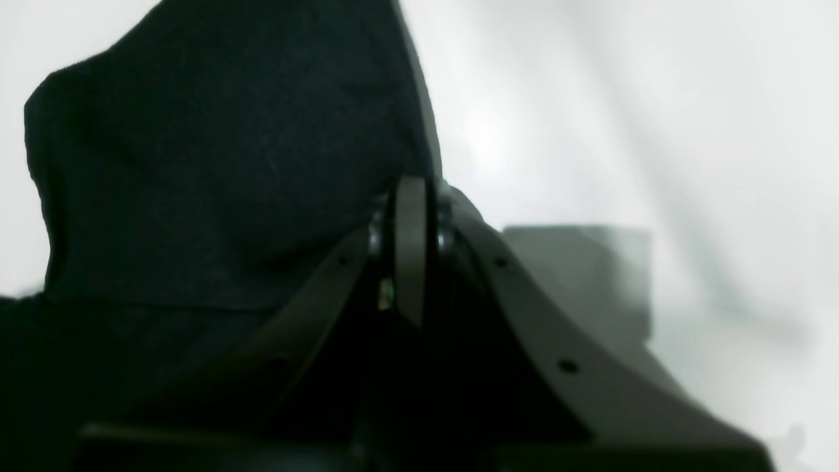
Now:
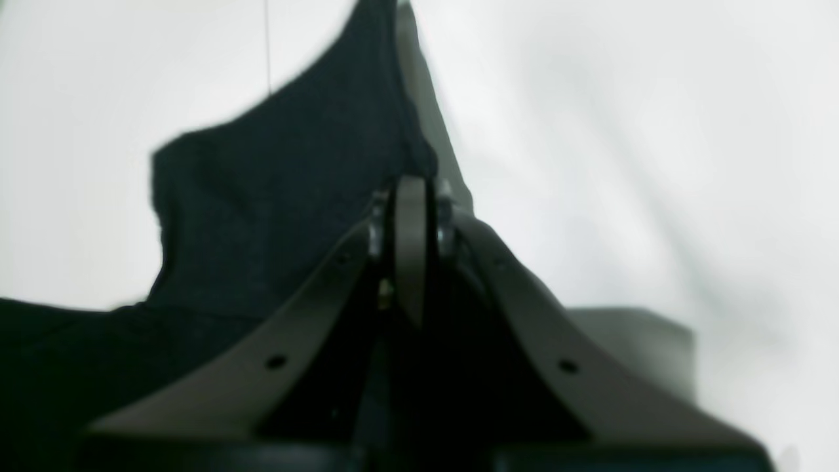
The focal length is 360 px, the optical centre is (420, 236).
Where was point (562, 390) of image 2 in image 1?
on the gripper
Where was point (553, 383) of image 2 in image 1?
on the gripper
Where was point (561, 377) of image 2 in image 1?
on the gripper
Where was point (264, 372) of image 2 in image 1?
on the gripper
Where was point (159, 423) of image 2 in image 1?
on the gripper
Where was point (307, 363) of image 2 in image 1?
on the gripper
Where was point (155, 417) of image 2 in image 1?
on the gripper
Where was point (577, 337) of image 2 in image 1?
on the gripper
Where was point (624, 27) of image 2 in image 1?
out of view
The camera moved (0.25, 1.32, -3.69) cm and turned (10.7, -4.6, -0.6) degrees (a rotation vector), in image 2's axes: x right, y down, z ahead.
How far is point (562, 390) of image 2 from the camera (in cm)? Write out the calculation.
Same point in image 1: it moves with the camera, so can't triangulate
Depth ~ 5.3 cm
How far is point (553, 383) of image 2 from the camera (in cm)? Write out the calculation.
Same point in image 1: it moves with the camera, so can't triangulate
Depth ~ 5.4 cm
